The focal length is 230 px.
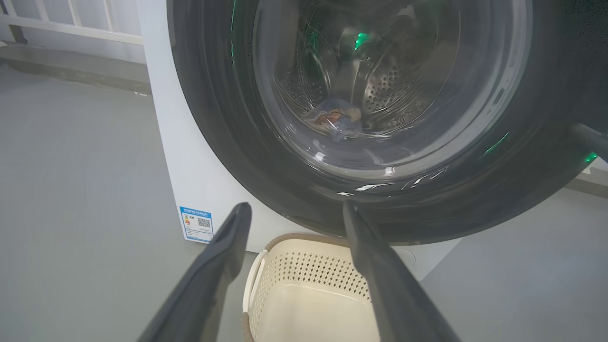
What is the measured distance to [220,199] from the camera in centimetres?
44.4

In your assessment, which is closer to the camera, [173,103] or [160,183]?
[173,103]

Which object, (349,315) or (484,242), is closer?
(349,315)

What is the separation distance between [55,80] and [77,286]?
1.13 meters

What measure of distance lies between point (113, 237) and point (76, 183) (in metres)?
0.25

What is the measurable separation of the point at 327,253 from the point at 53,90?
1371 millimetres

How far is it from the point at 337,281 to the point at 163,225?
0.45m

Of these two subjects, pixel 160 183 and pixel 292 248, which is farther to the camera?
pixel 160 183

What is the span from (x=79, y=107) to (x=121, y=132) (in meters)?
0.28

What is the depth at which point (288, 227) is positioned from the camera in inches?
18.37

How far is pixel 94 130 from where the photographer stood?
2.621ft

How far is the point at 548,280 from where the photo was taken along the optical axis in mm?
639

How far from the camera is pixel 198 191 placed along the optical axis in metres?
0.44

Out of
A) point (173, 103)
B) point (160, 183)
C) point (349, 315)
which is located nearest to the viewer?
point (173, 103)

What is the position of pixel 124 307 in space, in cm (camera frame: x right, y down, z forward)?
(-33.7, 26.5, 41.8)

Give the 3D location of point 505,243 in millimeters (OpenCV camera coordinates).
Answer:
(662, 253, 738)

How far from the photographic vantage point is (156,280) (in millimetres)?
468

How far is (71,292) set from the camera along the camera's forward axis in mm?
418

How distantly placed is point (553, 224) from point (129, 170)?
156.1 cm

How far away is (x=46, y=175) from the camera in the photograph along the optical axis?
0.62 metres

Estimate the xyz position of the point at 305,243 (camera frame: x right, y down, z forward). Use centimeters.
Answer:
(0.4, 15.6, 46.6)

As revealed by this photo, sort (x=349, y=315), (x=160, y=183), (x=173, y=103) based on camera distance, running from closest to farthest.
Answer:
1. (x=173, y=103)
2. (x=349, y=315)
3. (x=160, y=183)

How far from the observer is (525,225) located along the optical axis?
2.736ft
